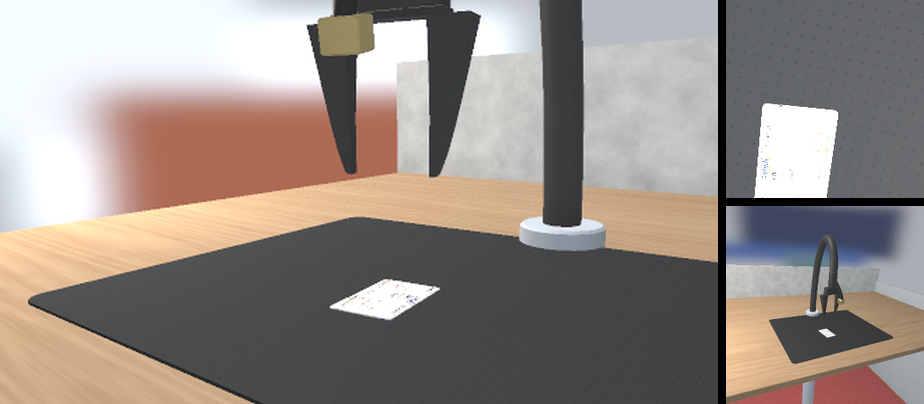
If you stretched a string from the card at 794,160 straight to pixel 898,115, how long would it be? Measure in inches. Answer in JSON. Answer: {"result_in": 3.2}
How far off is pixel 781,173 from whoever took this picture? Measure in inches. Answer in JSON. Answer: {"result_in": 7.3}
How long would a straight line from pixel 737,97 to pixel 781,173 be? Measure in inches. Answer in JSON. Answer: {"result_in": 2.5}
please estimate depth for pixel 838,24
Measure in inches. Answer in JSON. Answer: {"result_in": 7.1}
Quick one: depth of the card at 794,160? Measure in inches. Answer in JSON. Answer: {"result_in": 7.3}
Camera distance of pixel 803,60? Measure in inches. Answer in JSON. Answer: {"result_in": 7.1}
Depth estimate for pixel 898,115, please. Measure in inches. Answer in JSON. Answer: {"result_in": 7.7}
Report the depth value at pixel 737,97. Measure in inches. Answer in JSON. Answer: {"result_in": 6.9}
